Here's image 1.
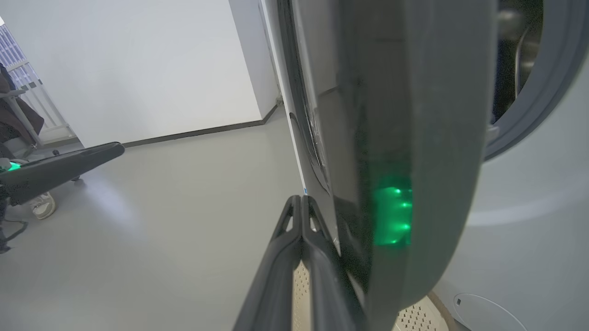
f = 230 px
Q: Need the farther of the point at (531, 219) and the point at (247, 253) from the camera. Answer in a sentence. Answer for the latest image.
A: As for the point at (531, 219) and the point at (247, 253), the farther away is the point at (247, 253).
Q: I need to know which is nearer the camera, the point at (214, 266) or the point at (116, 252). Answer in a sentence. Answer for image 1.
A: When the point at (214, 266) and the point at (116, 252) are compared by distance to the camera, the closer is the point at (214, 266).
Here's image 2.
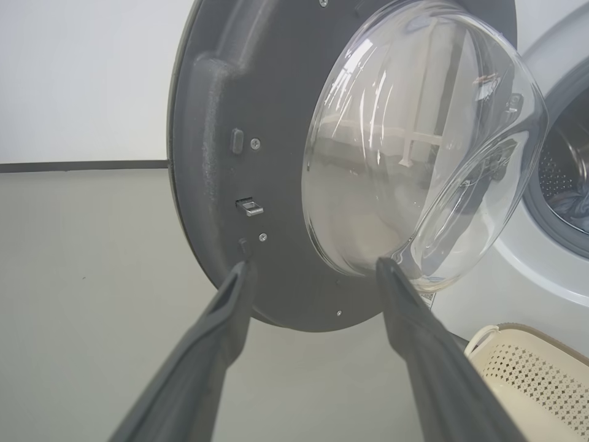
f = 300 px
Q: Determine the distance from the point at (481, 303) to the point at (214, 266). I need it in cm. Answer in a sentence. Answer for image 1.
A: In the real scene, the point at (481, 303) and the point at (214, 266) are separated by 56.3 cm, point to point.
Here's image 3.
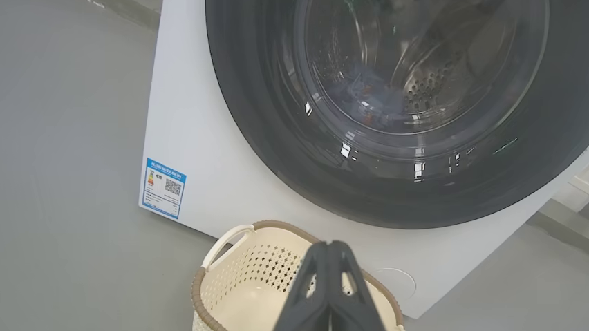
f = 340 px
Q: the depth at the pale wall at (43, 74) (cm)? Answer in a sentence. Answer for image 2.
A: The distance from the camera to the pale wall at (43, 74) is 126.7 cm.
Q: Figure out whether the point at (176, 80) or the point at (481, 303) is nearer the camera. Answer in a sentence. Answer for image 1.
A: Of the point at (481, 303) and the point at (176, 80), the lower depth value goes to the point at (481, 303).
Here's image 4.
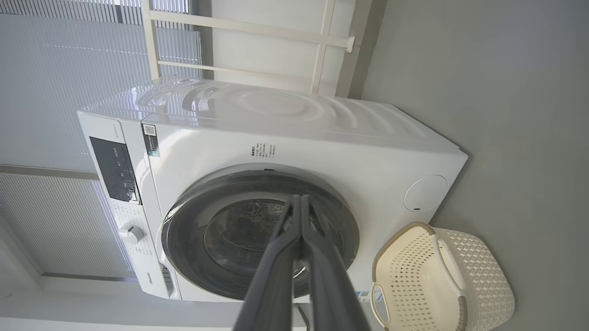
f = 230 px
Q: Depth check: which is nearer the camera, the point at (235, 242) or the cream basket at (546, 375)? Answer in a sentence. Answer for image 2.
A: The point at (235, 242) and the cream basket at (546, 375) differ in depth, and the closer of them is the point at (235, 242).
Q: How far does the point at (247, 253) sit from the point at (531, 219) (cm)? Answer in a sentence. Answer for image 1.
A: In the real scene, the point at (531, 219) and the point at (247, 253) are separated by 56.7 cm, point to point.
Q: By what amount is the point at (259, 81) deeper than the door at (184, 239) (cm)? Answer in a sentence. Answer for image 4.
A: The distance from the camera to the point at (259, 81) exceeds that to the door at (184, 239) by 67.9 cm.
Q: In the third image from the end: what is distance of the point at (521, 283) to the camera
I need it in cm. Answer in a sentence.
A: The z-distance from the camera to the point at (521, 283) is 50.9 cm.
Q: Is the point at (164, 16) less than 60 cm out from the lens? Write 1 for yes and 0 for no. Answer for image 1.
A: 0
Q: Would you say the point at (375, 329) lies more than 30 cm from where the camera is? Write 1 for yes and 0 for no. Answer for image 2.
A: 1
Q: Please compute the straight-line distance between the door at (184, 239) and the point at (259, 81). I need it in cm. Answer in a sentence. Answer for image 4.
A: The real-world distance between the door at (184, 239) and the point at (259, 81) is approximately 91.2 cm.
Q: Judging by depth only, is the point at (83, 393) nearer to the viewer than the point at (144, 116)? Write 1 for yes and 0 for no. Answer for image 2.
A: 1
